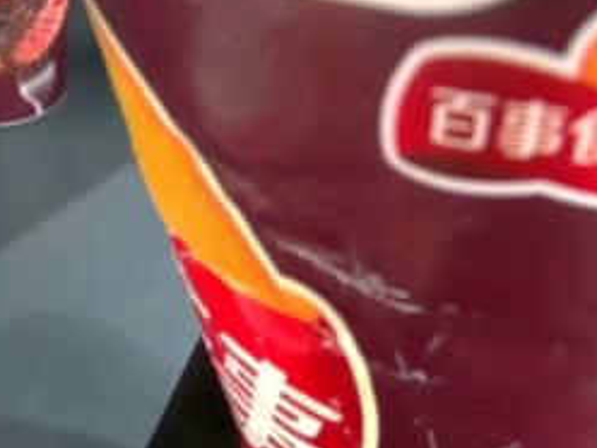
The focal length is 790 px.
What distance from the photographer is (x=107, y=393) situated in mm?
282

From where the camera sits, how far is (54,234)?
32.8 cm

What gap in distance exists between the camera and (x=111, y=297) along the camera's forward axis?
12.28 inches

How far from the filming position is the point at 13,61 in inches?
13.80

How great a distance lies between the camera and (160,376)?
29.1cm

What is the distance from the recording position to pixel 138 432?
27.4 cm

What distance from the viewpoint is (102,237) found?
1.092 ft

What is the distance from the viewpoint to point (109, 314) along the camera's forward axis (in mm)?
306
